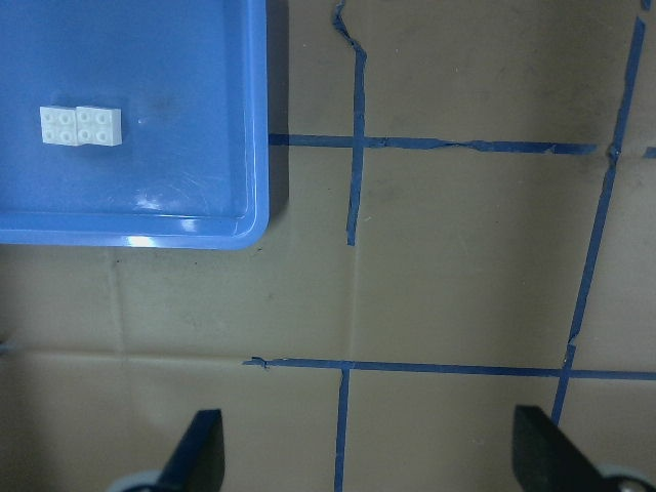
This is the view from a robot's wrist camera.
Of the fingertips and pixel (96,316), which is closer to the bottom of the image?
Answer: the fingertips
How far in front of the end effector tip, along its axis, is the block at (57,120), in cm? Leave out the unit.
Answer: 27.8
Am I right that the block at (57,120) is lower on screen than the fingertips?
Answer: no
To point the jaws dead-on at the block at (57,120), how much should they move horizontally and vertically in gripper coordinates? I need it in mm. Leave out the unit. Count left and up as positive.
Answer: [257, 146]
